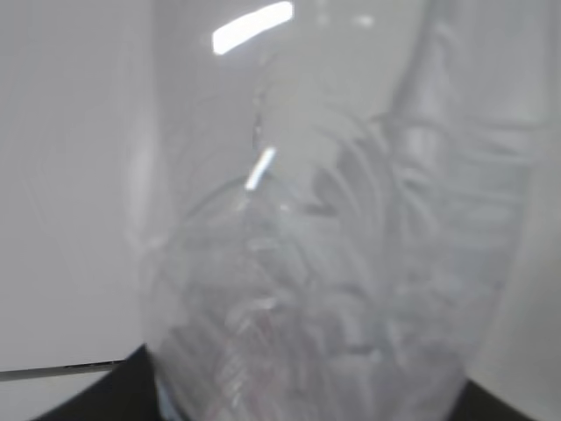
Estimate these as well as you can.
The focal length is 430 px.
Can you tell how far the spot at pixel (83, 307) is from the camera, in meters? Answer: ~0.300 meters
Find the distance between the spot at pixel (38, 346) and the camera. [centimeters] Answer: ~29.9 centimeters
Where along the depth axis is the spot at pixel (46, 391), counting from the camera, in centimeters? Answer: ~30.4 centimeters
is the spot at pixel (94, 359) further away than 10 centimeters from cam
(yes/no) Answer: Yes
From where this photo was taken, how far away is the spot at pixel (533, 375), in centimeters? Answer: ~25.5 centimeters
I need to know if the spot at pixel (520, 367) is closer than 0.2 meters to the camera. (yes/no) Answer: No
